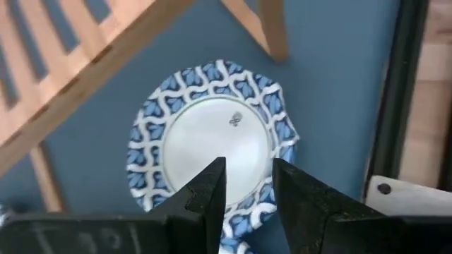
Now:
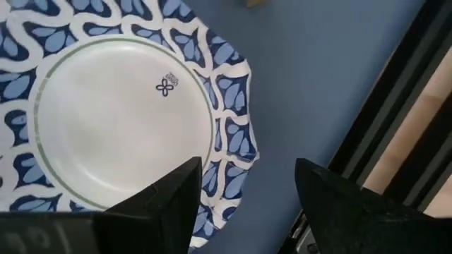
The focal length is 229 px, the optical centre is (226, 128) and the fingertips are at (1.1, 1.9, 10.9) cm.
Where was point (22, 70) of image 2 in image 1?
[160, 123]
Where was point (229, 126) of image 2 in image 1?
[277, 127]
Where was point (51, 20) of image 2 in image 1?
[176, 93]
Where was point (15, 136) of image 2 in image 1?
[154, 160]
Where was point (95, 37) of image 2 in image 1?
[195, 100]
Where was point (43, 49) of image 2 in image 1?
[170, 111]
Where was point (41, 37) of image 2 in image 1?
[170, 104]
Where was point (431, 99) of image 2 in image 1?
[440, 83]
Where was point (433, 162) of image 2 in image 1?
out of view
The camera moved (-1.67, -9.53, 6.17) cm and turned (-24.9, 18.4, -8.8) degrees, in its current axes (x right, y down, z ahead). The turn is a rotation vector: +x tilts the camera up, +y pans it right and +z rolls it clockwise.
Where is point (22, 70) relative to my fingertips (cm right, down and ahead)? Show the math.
Match in image 1: (160, 123)
Lens distortion: small
With the camera's turn undone = (160, 123) rotated by (24.9, -18.4, 8.8) degrees = (62, -18)
Disparity in y = -18 - 70 = -88 px
Pixels from centre = -18 - 128 = -146 px
Depth = (focal length * move down - pixels from centre * move ahead) / disparity = (229 * (-9.53) - (-146) * 6.17) / (-88) = (-2182.37 - (-900.82)) / (-88) = -1281.55 / (-88) = 14.6 cm
Right of the camera ~ -13.2 cm
Down from the camera ~ -3.7 cm
From the fingertips = (right, down, depth) - fingertips = (-13.2, -3.7, 14.6) - (1.1, 1.9, 10.9) = (-14.3, -5.6, 3.7) cm
If I closed now, would that point be between the fingertips? no
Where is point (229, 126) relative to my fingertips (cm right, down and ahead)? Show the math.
Match in image 1: (277, 127)
Lens distortion: small
With the camera's turn undone = (277, 127) rotated by (24.9, -18.4, 8.8) degrees = (211, 24)
Disparity in y = 24 - 126 = -102 px
Pixels from centre = 24 - 128 = -104 px
Depth = (focal length * move down - pixels from centre * move ahead) / disparity = (229 * (-9.53) - (-104) * 6.17) / (-102) = (-2182.37 - (-641.68)) / (-102) = -1540.69 / (-102) = 15.1 cm
Right of the camera = (x - centre x) * depth / focal length = (229 - 226) * 15.1 / 229 = 0.2 cm
Down from the camera = (y - centre y) * depth / focal length = (126 - 128) * 15.1 / 229 = -0.1 cm
From the fingertips = (right, down, depth) - fingertips = (0.2, -0.1, 15.1) - (1.1, 1.9, 10.9) = (-0.9, -2.0, 4.2) cm
If I closed now, would that point be between the fingertips? no
